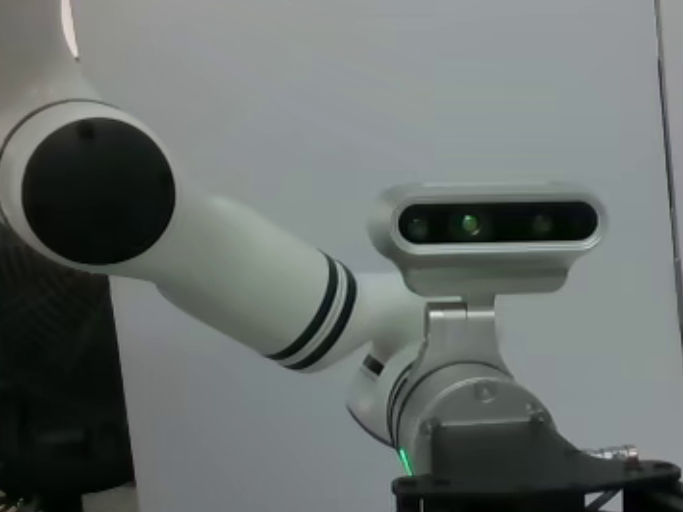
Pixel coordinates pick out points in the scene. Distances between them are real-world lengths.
The Euclidean distance from pixel 682,174 to pixel 678,280 measures 7.4 centimetres.
The segment joining pixel 397,87 and pixel 624,178 has a length of 17.1 centimetres.
The distance from the camera to pixel 678,280 comes out to 79.8 centimetres.
Pixel 624,178 sits 79.5 centimetres from the camera.
As far as I can tell, pixel 645,93 is 78.5 centimetres from the camera.
Pixel 47,382 has a depth from the camera of 241.9 centimetres.
The distance of pixel 645,93 from pixel 47,382 is about 185.4 centimetres.
The depth at pixel 274,387 is 86.0 centimetres.
